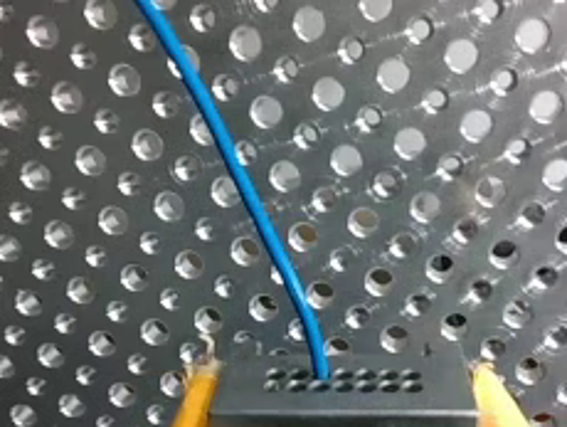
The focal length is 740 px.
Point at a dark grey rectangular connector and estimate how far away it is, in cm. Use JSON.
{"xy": [388, 415], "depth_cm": 11.1}
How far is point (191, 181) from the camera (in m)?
0.24
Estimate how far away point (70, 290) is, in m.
0.25
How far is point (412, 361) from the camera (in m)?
0.12
